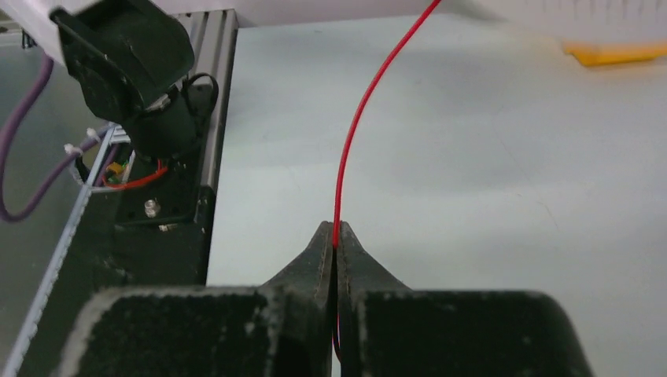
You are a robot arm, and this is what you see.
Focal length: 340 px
The camera is separated from the spot at pixel (373, 96) by 41 cm.
The depth of the spot at pixel (189, 104) is 39 cm.
The camera's distance to the spot at pixel (330, 190) comes out to 33 cm.
The estimated depth of the spot at pixel (279, 24) from the camera is 57 cm.
